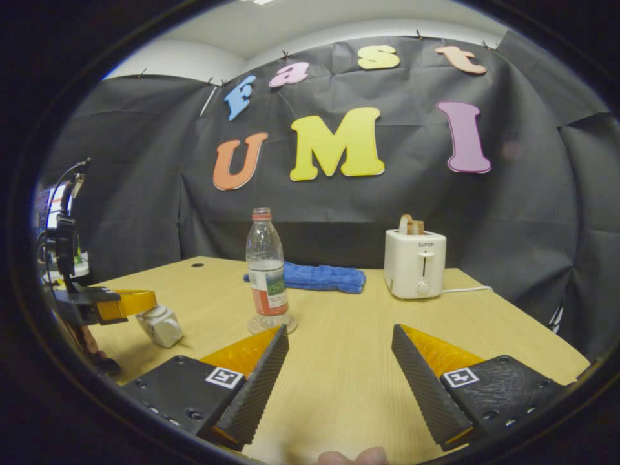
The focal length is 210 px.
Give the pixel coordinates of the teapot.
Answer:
(160, 325)

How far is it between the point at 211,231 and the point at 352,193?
73.9 cm

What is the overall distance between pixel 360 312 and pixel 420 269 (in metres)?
0.168

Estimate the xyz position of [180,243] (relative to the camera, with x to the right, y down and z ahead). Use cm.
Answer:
(-80.9, 7.1, 110.5)

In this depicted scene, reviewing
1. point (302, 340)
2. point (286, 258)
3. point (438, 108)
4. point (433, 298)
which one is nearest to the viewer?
point (302, 340)

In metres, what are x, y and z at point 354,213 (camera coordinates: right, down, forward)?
(0.147, -0.072, 0.674)

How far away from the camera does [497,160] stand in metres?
0.405

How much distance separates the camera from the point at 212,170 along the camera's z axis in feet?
3.388

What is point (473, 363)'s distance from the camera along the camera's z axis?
61mm

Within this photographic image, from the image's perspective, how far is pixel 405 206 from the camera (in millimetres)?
601

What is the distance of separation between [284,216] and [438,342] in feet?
2.413

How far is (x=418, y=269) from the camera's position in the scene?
1.313 ft

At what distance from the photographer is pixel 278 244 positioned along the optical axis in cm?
35.3

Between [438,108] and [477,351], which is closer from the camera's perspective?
[477,351]

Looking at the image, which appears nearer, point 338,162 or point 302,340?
point 302,340

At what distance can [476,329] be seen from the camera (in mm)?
241

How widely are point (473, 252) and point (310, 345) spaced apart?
58.7 centimetres

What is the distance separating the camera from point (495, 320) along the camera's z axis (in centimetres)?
24.2
